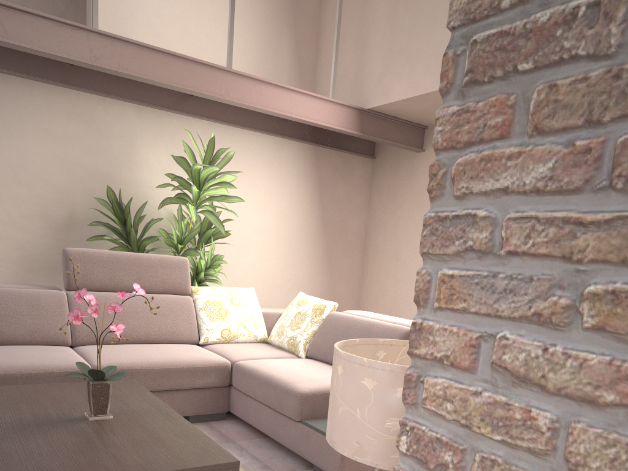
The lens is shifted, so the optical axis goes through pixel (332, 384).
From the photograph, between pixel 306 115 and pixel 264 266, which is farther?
pixel 264 266

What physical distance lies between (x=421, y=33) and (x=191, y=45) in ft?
5.97

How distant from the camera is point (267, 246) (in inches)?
200

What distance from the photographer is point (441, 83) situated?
2.58 ft

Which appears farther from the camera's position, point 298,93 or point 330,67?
point 330,67

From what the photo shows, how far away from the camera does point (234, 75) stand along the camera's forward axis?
3.87 meters

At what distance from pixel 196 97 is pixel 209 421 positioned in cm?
274

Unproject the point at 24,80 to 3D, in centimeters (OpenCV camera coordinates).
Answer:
(-209, -206, 378)

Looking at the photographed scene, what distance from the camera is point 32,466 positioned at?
162cm

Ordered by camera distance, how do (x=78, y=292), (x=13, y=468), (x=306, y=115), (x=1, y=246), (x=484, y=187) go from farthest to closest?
(x=306, y=115)
(x=1, y=246)
(x=78, y=292)
(x=13, y=468)
(x=484, y=187)

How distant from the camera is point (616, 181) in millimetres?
595

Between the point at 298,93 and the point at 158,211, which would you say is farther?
the point at 158,211

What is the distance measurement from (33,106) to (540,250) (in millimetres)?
4299

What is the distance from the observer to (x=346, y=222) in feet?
18.1

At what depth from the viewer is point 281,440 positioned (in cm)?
290

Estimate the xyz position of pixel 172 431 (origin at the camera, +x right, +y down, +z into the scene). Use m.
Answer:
(-0.59, 0.17, 2.04)

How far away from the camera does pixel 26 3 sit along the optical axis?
5132 millimetres

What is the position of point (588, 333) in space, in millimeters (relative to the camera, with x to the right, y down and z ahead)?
(293, -57, 637)

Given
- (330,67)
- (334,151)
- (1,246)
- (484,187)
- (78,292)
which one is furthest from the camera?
(334,151)

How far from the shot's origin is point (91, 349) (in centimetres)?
321

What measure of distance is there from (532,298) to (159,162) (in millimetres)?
4361

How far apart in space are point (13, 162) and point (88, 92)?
734mm

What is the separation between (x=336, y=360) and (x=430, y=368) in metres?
0.34
